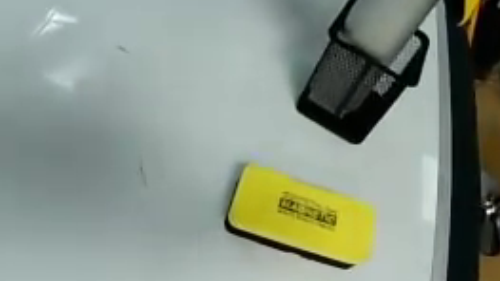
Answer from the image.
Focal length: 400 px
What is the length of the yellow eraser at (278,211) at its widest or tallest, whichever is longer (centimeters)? 11.1
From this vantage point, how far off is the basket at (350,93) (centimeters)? 33.1
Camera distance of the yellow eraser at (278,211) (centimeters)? 28.7
